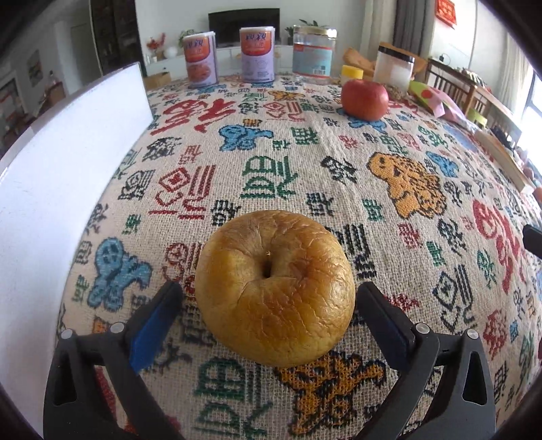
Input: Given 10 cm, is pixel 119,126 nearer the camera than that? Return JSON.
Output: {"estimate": false}
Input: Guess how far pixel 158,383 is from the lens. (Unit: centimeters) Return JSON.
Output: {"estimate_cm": 7.6}
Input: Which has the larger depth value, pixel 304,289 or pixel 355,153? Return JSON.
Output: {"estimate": "pixel 355,153"}
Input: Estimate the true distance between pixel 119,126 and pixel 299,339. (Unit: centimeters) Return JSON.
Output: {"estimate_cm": 26.1}
